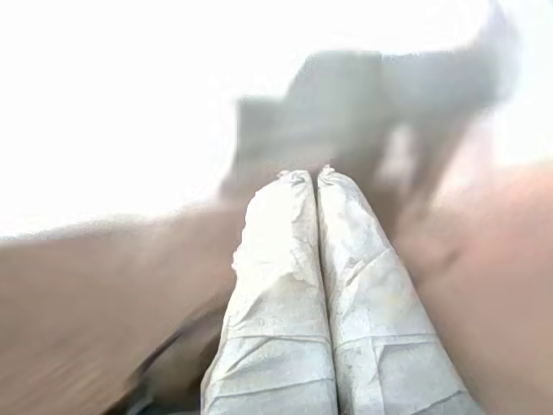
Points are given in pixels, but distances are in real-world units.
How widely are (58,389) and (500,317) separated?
707 millimetres

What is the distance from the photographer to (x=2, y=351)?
3.010 feet

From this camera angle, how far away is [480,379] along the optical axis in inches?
29.77

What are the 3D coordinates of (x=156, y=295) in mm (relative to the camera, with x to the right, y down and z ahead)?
(-187, 137, 843)

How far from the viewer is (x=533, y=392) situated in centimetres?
74.6

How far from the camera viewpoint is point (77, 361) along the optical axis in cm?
88.7

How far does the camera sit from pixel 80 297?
34.30 inches

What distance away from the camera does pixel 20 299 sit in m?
0.897

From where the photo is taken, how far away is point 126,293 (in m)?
0.853

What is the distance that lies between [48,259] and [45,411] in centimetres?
26.7

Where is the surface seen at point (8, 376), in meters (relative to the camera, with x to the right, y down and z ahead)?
(-0.461, 0.291, 0.920)

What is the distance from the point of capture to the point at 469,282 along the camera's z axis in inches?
29.28

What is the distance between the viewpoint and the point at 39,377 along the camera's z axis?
2.976 ft

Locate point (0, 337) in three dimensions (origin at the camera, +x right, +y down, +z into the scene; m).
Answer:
(-0.471, 0.222, 0.914)
